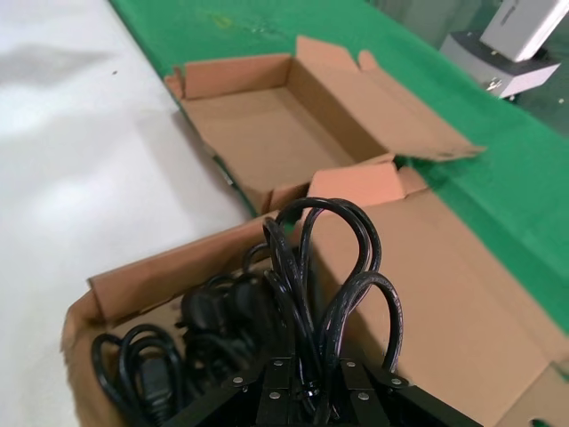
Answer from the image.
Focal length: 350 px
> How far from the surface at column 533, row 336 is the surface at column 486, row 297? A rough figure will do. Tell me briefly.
6 cm
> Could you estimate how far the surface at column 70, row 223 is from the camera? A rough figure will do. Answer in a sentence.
That's 36 cm.
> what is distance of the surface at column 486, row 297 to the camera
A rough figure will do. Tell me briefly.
Estimated at 38 cm.
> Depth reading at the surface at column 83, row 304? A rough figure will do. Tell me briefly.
Roughly 27 cm.
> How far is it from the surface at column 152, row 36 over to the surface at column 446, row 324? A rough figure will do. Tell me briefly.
Somewhere around 62 cm.
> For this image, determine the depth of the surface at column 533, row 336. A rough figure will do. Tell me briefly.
About 36 cm from the camera.
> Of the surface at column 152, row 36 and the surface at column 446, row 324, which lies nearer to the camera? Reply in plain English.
The surface at column 446, row 324, by the look of it.
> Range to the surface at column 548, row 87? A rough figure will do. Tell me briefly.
260 cm or so.
